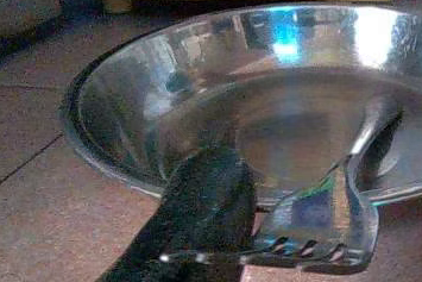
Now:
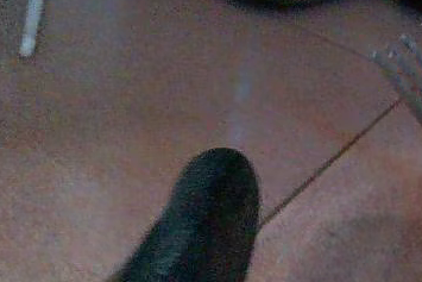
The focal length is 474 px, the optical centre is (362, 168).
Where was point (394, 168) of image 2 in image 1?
[50, 190]
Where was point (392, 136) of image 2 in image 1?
[62, 157]
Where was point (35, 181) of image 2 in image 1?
out of view
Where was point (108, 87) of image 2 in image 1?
out of view
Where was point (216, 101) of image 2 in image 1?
out of view
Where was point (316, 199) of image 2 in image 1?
out of view
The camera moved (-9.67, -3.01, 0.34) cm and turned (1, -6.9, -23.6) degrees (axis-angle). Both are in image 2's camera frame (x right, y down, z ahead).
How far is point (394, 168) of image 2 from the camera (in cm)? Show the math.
In image 1: (50, 190)
Lens distortion: small
Corrected for the turn = (50, 190) rotated by (-1, 6.9, 23.6) degrees = (139, 89)
Shift in x = 139 - 394 = -255 px
Pixels from centre = 139 - 362 = -223 px
Depth = (focal length * move right - pixels from centre * move ahead) / shift = (474 * (-9.67) - (-223) * 0.34) / (-255) = (-4583.58 - (-75.82)) / (-255) = -4507.76 / (-255) = 17.7 cm
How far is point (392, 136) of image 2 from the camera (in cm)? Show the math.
In image 1: (62, 157)
Lens distortion: small
Corrected for the turn = (62, 157) rotated by (-1, 6.9, 23.6) degrees = (161, 65)
Shift in x = 161 - 392 = -231 px
Pixels from centre = 161 - 362 = -201 px
Depth = (focal length * move right - pixels from centre * move ahead) / shift = (474 * (-9.67) - (-201) * 0.34) / (-231) = (-4583.58 - (-68.34)) / (-231) = -4515.24 / (-231) = 19.5 cm
